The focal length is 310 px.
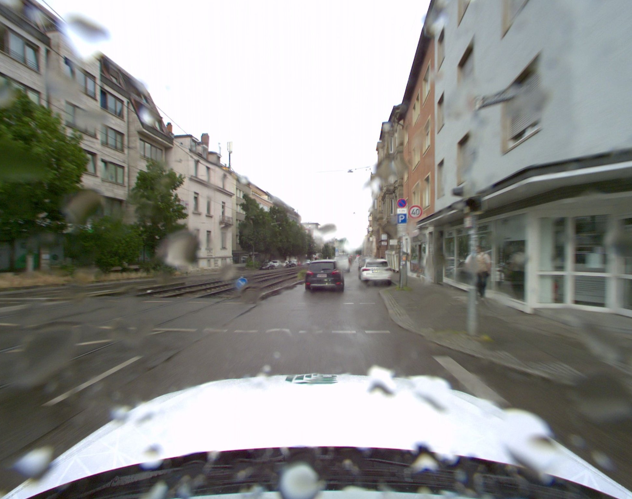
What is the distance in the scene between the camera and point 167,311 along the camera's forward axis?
941cm

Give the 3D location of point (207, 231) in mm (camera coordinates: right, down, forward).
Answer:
(-13963, -2277, 39885)

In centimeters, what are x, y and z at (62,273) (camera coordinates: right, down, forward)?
(-1593, 152, 1919)

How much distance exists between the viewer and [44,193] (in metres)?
15.9

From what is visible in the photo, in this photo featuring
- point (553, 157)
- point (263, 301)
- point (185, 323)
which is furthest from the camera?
point (263, 301)

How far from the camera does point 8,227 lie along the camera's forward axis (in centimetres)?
1661

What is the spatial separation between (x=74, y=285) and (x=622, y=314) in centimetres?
2439

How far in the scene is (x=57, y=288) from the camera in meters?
17.7

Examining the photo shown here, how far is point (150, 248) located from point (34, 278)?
35.1ft

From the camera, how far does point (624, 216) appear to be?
248 inches

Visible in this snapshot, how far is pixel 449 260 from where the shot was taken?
14.4 m

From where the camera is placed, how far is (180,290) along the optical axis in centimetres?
1718

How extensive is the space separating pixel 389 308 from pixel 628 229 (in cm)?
529

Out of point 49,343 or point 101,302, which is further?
point 101,302

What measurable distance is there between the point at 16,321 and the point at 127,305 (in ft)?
10.2

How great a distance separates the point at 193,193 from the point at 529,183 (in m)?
35.7

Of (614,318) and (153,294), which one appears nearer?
(614,318)

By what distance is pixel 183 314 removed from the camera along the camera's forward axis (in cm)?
898

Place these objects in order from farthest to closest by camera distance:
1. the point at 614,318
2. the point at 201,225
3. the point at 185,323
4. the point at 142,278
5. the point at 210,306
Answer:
the point at 201,225 > the point at 142,278 > the point at 210,306 > the point at 185,323 > the point at 614,318

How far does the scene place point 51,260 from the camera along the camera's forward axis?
23.2 m

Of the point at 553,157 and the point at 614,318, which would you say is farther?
the point at 553,157

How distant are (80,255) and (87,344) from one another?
20099mm

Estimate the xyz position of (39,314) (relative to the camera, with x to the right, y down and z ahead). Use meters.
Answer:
(-8.06, 1.88, 8.86)
